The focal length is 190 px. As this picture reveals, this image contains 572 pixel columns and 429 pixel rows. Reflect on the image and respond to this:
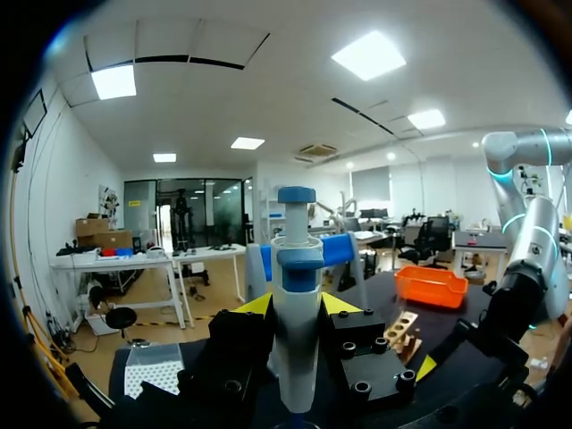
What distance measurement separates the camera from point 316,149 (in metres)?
4.36

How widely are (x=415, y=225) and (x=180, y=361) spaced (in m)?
4.29

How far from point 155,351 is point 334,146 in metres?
4.56

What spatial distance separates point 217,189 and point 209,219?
3.312ft

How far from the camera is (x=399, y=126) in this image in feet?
9.10

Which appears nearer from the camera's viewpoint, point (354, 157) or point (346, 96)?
point (346, 96)

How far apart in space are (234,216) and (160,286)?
3805 millimetres

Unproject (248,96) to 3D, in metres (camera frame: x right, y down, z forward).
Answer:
(-0.606, -1.670, 2.023)

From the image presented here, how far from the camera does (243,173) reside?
239.39 inches

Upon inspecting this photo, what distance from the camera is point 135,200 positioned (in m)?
4.13

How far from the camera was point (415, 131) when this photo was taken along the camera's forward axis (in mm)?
2860

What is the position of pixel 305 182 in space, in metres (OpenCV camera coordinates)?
(0.307, -1.259, 5.760)

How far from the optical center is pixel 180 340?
1.25m

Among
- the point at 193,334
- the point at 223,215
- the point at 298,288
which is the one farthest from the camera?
the point at 223,215

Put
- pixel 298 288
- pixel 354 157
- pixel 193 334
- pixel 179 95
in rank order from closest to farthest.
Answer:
pixel 298 288, pixel 193 334, pixel 179 95, pixel 354 157

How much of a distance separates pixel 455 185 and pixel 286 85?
15.189ft

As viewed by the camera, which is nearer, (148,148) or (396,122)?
(396,122)

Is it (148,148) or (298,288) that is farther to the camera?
(148,148)

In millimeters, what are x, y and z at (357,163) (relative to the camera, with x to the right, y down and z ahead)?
(1820, -1786, 5201)

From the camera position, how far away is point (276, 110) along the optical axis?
2469mm

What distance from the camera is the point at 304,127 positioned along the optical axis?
10.195ft

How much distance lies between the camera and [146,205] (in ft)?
14.24

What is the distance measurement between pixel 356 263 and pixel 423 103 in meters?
2.86
